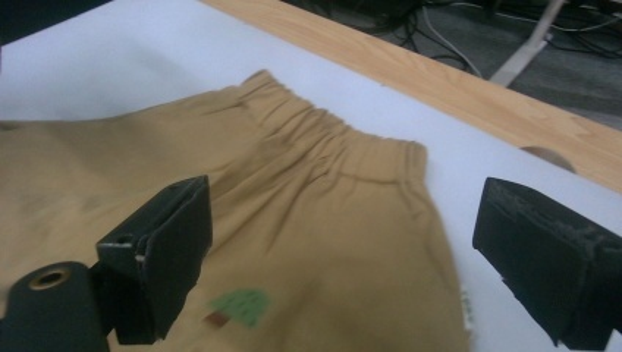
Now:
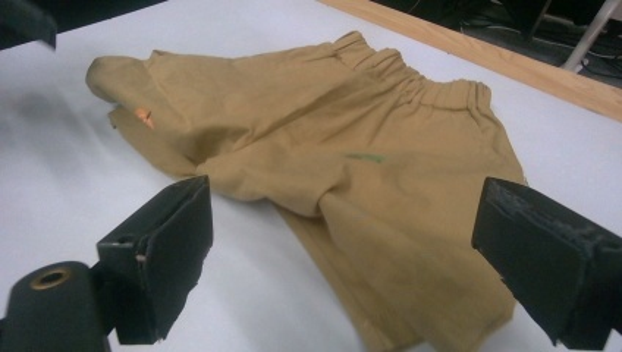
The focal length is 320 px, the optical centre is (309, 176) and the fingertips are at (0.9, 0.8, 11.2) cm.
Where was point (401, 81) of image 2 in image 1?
[316, 143]
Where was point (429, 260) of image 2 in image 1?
out of view
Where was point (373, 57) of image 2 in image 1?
[282, 110]
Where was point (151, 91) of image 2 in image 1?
out of view
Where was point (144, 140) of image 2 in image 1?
out of view
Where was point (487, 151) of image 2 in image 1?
[418, 253]
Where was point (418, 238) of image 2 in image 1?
out of view
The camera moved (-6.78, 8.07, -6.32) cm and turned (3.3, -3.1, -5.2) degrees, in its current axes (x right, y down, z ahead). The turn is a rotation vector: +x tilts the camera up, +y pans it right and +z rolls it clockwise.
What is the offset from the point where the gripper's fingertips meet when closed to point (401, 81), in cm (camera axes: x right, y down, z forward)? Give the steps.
Same point in image 1: (316, 143)
Lens distortion: small
Corrected for the turn = (316, 143) rotated by (-3.3, 3.1, 5.2) degrees = (335, 163)
Parallax in y = 163 - 81 = 82 px
Pixels from centre = 163 - 176 = -13 px
Depth = (focal length * move down - pixels from centre * move ahead) / parallax = (320 * 8.07 - (-13) * (-6.32)) / 82 = (2582.4 - 82.16) / 82 = 2500.24 / 82 = 30.5 cm
Right of the camera = (x - centre x) * depth / focal length = (401 - 309) * 30.5 / 320 = 8.8 cm
Down from the camera = (y - centre y) * depth / focal length = (81 - 176) * 30.5 / 320 = -9.1 cm
Offset = (right, down, depth) - fingertips = (8.8, -9.1, 30.5) - (0.9, 0.8, 11.2) = (7.9, -9.9, 19.3) cm
Between the fingers? no
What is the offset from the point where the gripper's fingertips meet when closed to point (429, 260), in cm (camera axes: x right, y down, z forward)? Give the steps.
Same point in image 1: out of view, so can't triangulate
Depth: about 17.7 cm
Right of the camera = (x - centre x) * depth / focal length = (429 - 309) * 17.7 / 320 = 6.6 cm
Down from the camera = (y - centre y) * depth / focal length = (260 - 176) * 17.7 / 320 = 4.6 cm
Offset = (right, down, depth) - fingertips = (6.6, 4.6, 17.7) - (0.9, 0.8, 11.2) = (5.7, 3.8, 6.5) cm
Between the fingers? no
